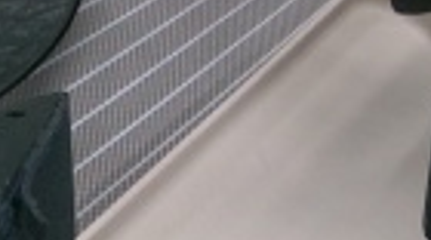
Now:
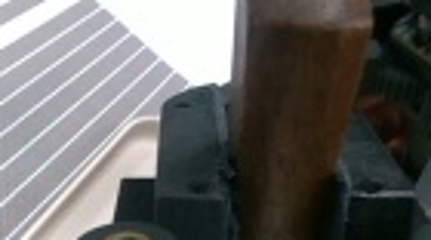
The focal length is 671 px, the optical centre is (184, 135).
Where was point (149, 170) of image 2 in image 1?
[377, 35]
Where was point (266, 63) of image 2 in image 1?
moved
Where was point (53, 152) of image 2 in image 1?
[273, 10]
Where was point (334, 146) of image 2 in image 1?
moved
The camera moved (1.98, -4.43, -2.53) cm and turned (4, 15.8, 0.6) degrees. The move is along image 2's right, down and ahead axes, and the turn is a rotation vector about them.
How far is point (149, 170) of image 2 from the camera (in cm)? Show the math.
In image 1: (377, 35)
Lens distortion: small
Corrected for the turn = (377, 35) rotated by (-4, -15.8, -0.6) degrees = (185, 85)
Shift in y = 85 - 170 = -85 px
Pixels from centre = 85 - 135 = -50 px
Depth = (focal length * move down - pixels from centre * move ahead) / shift = (671 * (-4.43) - (-50) * (-2.53)) / (-85) = (-2972.53 - 126.5) / (-85) = -3099.03 / (-85) = 36.5 cm
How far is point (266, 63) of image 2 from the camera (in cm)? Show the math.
In image 1: it moved, so can't triangulate
Estimated depth ~ 7.4 cm
